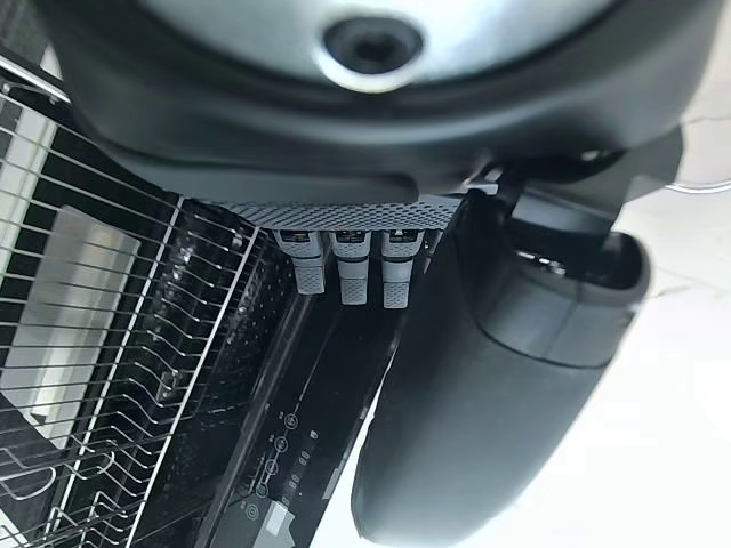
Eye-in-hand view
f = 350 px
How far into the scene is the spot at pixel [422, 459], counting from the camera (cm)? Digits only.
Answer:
6.4
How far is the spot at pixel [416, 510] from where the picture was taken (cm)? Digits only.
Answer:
7.1
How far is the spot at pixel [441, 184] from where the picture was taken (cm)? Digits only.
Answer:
6.1
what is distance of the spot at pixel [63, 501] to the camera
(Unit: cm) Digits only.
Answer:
39.6
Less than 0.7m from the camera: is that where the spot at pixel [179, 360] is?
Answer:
yes
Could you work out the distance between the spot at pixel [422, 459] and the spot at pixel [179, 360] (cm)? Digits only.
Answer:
39.9
